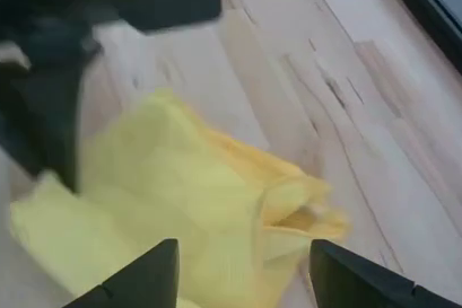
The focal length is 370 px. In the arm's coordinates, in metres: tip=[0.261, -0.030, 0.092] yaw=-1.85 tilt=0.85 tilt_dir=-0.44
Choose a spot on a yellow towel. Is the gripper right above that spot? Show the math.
Yellow towel: pixel (182, 185)
Where the gripper would land: (198, 305)
Error right in the image ≈ -0.010 m
Error up in the image ≈ 0.073 m
Image right, in the arm's axes = (cos(yaw), sin(yaw)) = (cos(-1.85), sin(-1.85)) = (-0.276, -0.961)
Image up, in the arm's axes = (-sin(yaw), cos(yaw)) = (0.961, -0.276)
Move = error right × image right + error up × image up = -0.010 × (-0.276, -0.961) + 0.073 × (0.961, -0.276) = (0.073, -0.011) m
New position = tip + move = (0.261, -0.030) + (0.073, -0.011) = (0.334, -0.041) m
Length of the move = √(0.073² + (-0.011)²) = 0.074 m
Lined up (within 0.02 m)? 0.074 ≥ 0.02, so no
